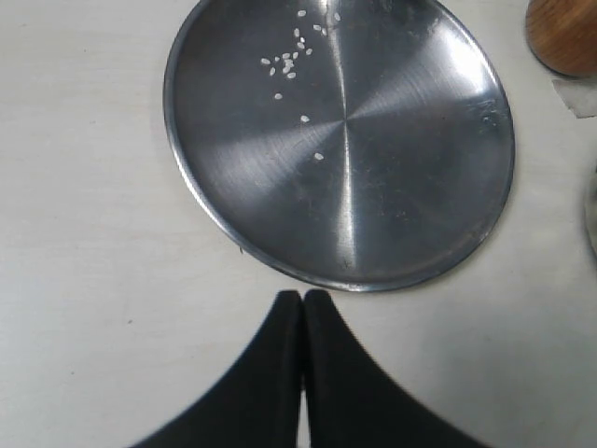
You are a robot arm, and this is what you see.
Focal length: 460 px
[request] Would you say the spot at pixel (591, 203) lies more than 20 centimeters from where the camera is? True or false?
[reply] True.
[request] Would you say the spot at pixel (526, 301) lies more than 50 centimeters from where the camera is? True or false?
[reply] False.
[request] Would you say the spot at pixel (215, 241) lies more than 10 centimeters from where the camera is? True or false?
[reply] True.
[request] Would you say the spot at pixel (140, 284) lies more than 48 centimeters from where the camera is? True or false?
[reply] False.
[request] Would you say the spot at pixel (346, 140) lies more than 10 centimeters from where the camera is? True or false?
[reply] True.
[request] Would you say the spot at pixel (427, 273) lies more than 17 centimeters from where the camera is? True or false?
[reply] True.
